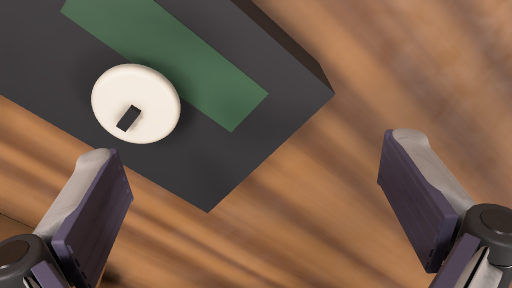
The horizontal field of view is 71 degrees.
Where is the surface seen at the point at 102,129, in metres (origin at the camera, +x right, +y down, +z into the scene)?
(-0.098, -0.009, 0.227)

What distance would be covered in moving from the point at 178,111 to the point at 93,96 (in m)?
0.045

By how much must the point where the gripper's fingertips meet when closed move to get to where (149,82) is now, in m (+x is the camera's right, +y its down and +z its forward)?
(-0.055, -0.040, 0.052)

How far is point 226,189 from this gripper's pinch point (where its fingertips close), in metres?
0.127

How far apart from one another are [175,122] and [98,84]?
4.4 cm

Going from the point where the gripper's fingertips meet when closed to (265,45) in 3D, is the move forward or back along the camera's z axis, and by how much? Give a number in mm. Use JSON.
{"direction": "forward", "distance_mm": 66}

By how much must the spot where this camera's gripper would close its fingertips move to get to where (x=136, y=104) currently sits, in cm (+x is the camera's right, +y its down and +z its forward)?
(-6.4, -2.9, 5.9)

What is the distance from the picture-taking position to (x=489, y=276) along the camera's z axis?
0.084 meters

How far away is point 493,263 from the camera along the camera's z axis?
0.087 metres

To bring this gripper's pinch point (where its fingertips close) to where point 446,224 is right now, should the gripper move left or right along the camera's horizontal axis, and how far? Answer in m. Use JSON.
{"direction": "right", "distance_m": 0.051}

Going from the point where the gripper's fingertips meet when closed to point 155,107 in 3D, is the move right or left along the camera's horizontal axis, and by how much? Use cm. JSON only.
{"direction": "left", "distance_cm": 5.4}

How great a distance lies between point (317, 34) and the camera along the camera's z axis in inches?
10.06

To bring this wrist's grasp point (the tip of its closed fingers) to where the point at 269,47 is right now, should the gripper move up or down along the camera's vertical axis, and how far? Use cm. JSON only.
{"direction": "up", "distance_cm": 6.2}

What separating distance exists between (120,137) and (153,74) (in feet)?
0.146

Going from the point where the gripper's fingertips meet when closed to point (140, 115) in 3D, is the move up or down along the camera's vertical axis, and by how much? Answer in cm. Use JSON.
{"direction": "up", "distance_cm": 2.3}

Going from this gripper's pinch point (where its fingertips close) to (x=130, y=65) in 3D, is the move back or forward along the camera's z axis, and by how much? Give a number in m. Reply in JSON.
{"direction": "forward", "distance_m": 0.051}

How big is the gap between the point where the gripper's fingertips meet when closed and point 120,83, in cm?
9.5

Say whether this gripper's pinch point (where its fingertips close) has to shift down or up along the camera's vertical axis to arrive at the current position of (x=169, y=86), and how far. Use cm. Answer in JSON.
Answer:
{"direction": "up", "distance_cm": 3.9}

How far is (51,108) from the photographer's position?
218 mm

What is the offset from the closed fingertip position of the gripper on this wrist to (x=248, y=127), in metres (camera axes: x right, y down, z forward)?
(-0.004, -0.018, 0.095)
